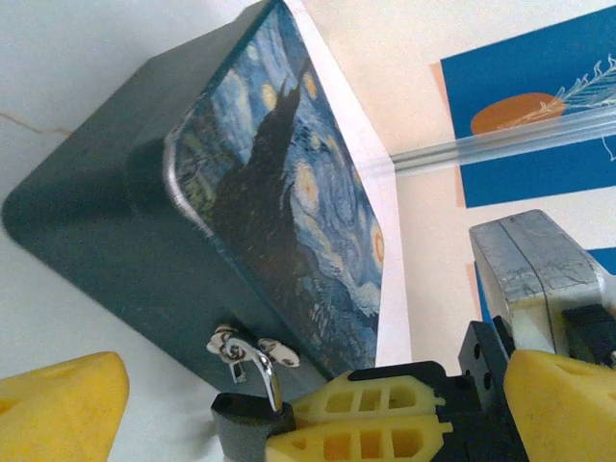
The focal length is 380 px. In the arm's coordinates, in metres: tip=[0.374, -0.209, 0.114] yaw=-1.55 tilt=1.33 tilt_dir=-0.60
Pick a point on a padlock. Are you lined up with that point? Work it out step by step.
Padlock: at (246, 419)
Where the gripper would land if it went straight down: (59, 379)
Offset right in the image: about 0.042 m
Offset up in the image: about -0.013 m
Image right, in the arm's axes = (cos(yaw), sin(yaw)) = (cos(-1.55), sin(-1.55)) = (0.021, -1.000)
Image up, in the arm's axes = (-sin(yaw), cos(yaw)) = (1.000, 0.021)
Move = offset right * image right + offset up * image up = 0.042 * (0.021, -1.000) + (-0.013) * (1.000, 0.021) = (-0.012, -0.042) m
Target = tip + move = (0.374, -0.209) + (-0.012, -0.042) = (0.362, -0.251) m
Length of the move = sqrt((-0.012)^2 + (-0.042)^2) = 0.044 m
Lined up (within 0.02 m)? 0.044 >= 0.02, so no
